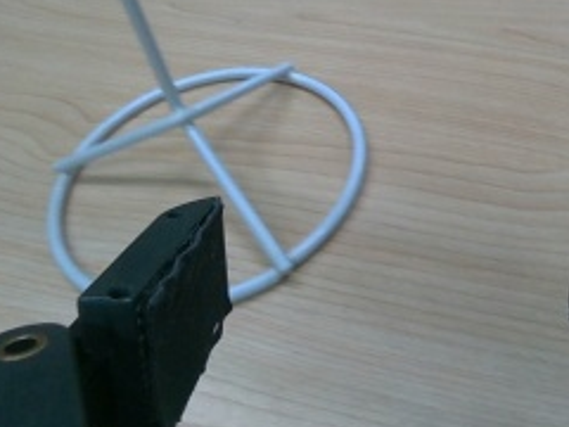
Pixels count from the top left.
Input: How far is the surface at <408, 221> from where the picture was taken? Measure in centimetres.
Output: 18.7 cm
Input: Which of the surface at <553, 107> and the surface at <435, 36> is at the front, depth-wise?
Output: The surface at <553, 107>
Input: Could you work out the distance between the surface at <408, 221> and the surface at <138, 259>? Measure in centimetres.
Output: 12.8 cm
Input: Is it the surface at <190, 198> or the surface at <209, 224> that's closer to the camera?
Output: The surface at <209, 224>
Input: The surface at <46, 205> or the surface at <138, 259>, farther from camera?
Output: The surface at <46, 205>
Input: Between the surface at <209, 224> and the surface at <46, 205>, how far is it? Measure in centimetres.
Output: 17.1 cm
